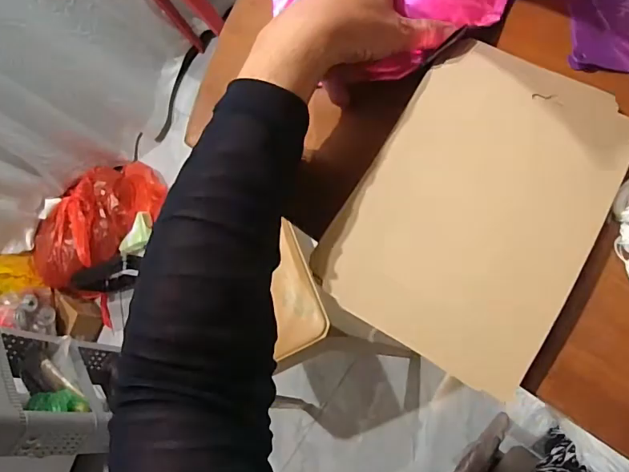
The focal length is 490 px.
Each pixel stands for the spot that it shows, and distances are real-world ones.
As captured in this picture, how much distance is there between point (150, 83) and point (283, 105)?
1479 mm

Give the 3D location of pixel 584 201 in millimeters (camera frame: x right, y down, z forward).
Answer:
(144, -19, 236)

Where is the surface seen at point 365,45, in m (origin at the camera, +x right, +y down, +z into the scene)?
(0.028, -0.116, 0.282)

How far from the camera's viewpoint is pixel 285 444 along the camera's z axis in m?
1.161

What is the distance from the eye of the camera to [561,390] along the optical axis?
24.0cm

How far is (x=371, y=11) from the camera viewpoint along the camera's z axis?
276 mm

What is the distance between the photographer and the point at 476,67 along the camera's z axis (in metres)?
0.293

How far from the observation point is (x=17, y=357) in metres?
1.060

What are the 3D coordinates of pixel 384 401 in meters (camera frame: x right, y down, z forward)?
(0.155, 0.384, 1.084)

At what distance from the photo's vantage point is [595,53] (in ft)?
0.903

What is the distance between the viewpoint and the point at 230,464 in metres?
0.243

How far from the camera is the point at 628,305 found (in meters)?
0.235

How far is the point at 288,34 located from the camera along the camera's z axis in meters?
0.256
